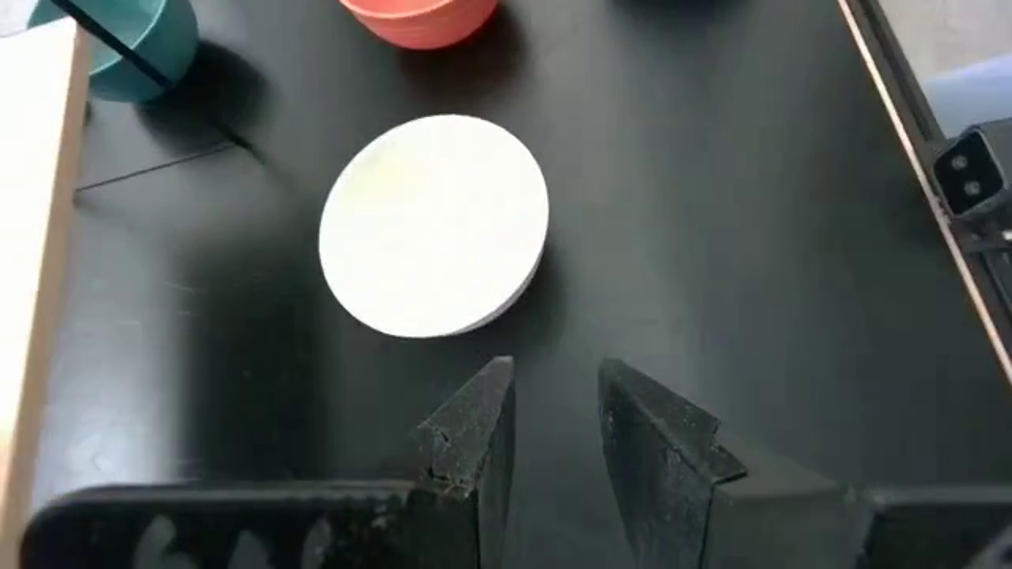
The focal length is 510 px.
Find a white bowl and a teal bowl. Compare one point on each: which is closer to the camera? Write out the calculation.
White bowl: at (434, 226), depth: about 33.8 cm
Teal bowl: at (169, 45), depth: about 44.8 cm
Compare the depths: 33.8 < 44.8
Closer: white bowl
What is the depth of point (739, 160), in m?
0.365
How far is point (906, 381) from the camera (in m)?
0.306
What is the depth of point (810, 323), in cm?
32.6
